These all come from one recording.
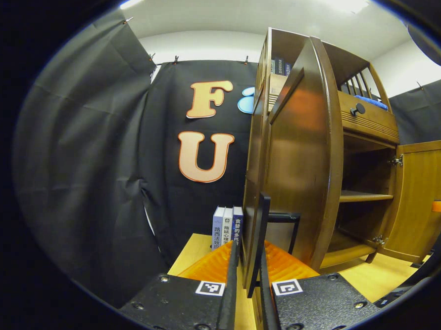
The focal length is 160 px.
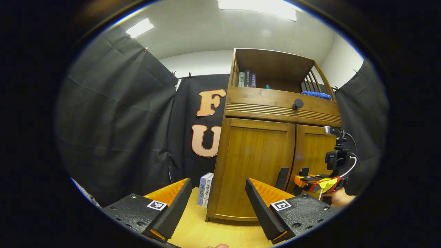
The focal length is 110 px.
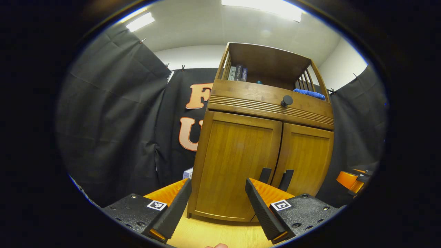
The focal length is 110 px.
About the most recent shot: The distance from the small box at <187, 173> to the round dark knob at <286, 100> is 26 inches.
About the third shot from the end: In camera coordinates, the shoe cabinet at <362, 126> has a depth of 13 inches.
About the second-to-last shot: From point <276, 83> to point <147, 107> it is 46 inches.
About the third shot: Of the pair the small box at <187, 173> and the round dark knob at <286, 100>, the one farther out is the small box.
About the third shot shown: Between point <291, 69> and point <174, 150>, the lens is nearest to point <291, 69>.
